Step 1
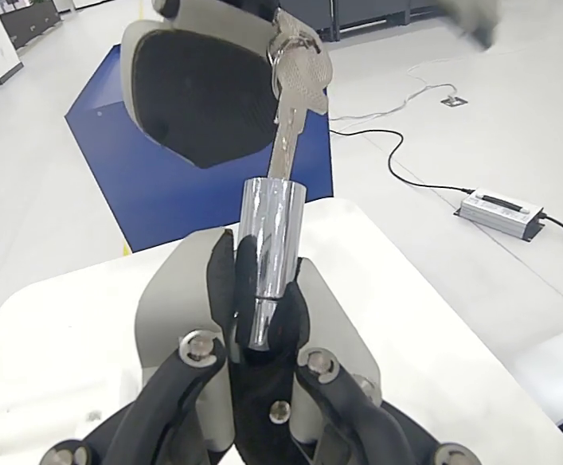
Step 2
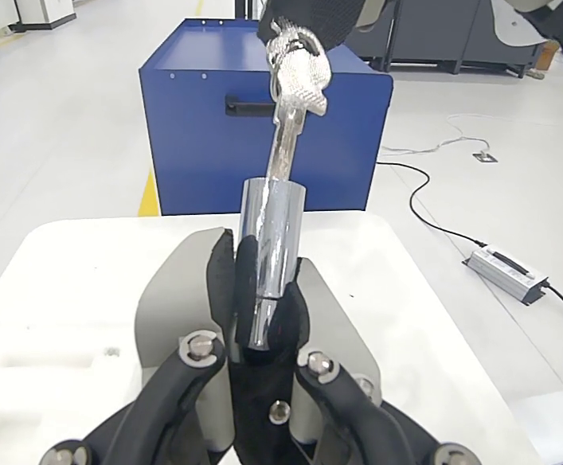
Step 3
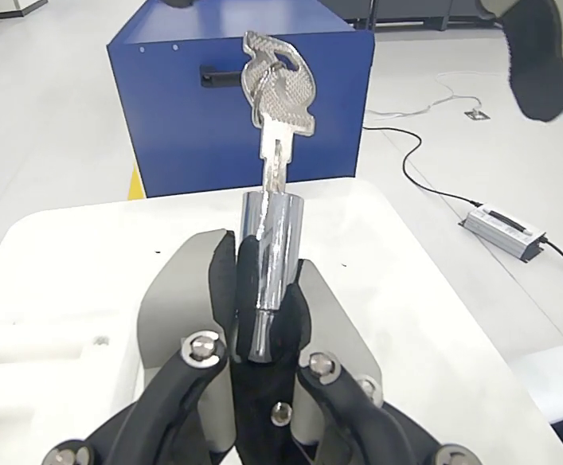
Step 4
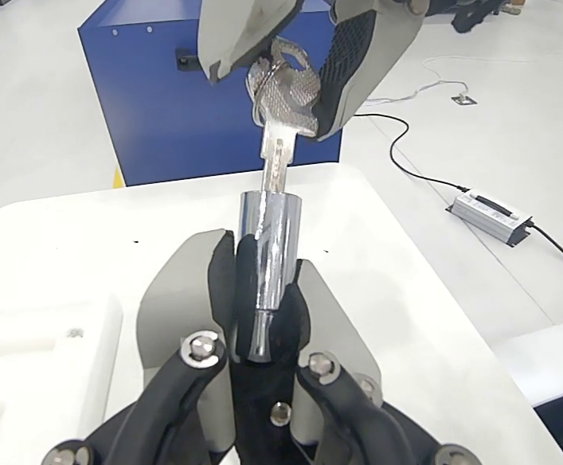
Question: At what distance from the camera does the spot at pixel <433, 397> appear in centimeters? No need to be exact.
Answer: 34 centimeters or so.

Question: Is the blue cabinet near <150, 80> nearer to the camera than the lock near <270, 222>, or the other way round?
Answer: Pretty sure it's the lock.

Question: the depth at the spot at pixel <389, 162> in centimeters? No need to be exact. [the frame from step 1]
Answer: Depth: 200 centimeters.

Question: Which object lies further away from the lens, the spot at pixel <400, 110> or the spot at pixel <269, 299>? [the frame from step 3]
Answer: The spot at pixel <400, 110> sits farther back.

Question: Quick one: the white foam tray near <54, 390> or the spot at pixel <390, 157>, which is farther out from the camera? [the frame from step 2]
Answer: The spot at pixel <390, 157>, by depth.

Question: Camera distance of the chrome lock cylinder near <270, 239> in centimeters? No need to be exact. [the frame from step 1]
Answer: Close to 11 centimeters.

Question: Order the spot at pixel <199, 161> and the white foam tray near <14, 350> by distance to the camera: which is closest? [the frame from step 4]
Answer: Pretty sure it's the white foam tray near <14, 350>.

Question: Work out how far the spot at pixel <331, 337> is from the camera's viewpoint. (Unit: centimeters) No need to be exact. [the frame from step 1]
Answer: Maybe 10 centimeters.

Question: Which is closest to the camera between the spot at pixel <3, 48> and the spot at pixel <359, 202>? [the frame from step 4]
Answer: Closer: the spot at pixel <359, 202>

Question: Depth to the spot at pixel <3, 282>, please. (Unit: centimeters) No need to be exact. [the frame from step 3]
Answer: Somewhere near 47 centimeters.

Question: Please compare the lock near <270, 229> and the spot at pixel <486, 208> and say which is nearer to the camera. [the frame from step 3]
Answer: the lock near <270, 229>

